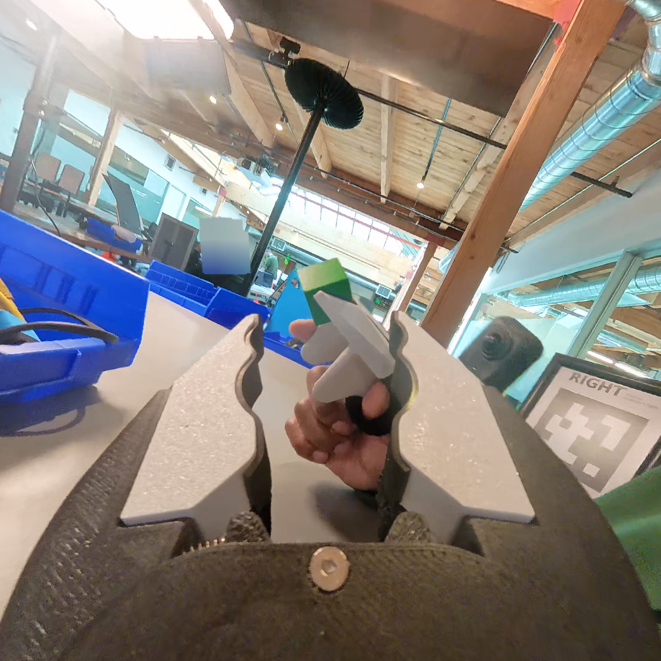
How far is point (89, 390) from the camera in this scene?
269mm

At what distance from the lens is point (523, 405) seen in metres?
0.721

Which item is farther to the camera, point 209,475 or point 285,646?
point 209,475

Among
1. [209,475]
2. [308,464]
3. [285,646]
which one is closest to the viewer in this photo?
[285,646]

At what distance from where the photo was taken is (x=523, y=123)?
173.6 centimetres

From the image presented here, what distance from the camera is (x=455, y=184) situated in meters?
4.997

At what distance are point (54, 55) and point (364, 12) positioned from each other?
2.109m

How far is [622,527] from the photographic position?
19.0 cm

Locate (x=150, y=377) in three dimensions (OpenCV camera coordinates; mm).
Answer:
(-193, 53, 342)

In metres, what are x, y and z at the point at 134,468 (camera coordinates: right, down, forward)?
(-0.043, 0.030, 0.068)

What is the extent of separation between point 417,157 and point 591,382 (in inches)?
191.50

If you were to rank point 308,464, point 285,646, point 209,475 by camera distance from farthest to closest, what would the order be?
point 308,464 → point 209,475 → point 285,646

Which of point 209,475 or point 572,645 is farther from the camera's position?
point 209,475

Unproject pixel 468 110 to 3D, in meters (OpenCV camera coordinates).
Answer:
(1.434, -2.274, 3.570)

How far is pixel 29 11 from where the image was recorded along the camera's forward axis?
13.421ft

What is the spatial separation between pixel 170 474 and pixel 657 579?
24.1cm

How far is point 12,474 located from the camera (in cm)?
16.6

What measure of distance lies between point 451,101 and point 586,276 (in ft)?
7.735

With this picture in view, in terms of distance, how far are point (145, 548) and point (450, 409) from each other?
0.236 ft

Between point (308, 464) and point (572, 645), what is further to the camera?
point (308, 464)

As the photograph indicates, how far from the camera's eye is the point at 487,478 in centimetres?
6.6

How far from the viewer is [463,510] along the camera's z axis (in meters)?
0.060

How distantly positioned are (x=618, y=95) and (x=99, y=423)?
2.677m
